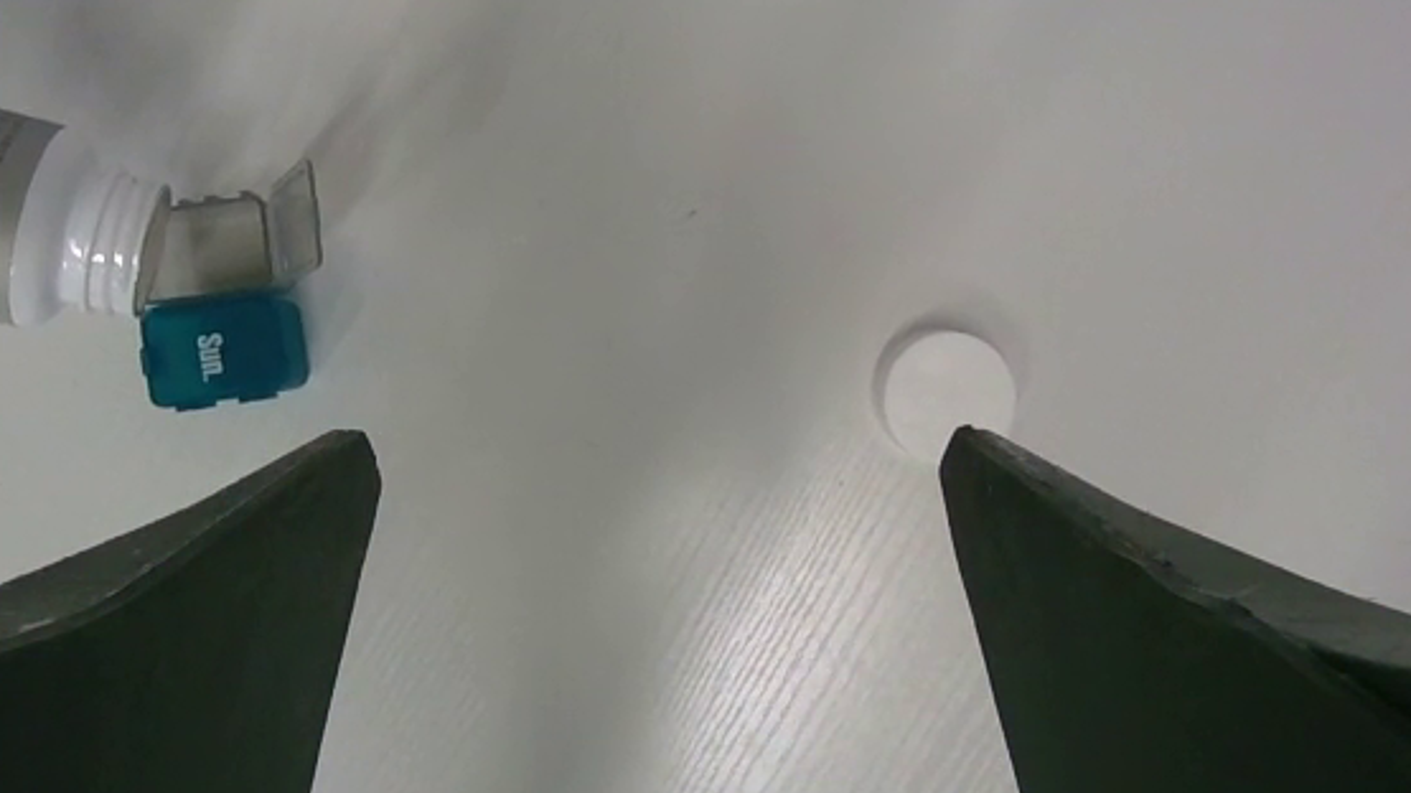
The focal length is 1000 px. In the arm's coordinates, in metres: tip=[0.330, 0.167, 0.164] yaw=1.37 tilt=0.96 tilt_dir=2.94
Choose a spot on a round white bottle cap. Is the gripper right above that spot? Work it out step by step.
Round white bottle cap: at (947, 382)
Going straight down, the gripper lands at: (665, 430)
Offset right in the picture ≈ 0.082 m
Offset up in the picture ≈ 0.014 m
Picture right, in the arm's axes = (cos(yaw), sin(yaw)) = (cos(1.37), sin(1.37)) = (0.199, 0.980)
Picture up, in the arm's axes = (-sin(yaw), cos(yaw)) = (-0.980, 0.199)
Move = offset right × picture right + offset up × picture up = 0.082 × (0.199, 0.980) + 0.014 × (-0.980, 0.199) = (0.003, 0.083) m
New position = tip + move = (0.330, 0.167) + (0.003, 0.083) = (0.333, 0.250) m
Length of the move = √(0.003² + 0.083²) = 0.083 m
Lined up (within 0.02 m)? 0.083 ≥ 0.02, so no
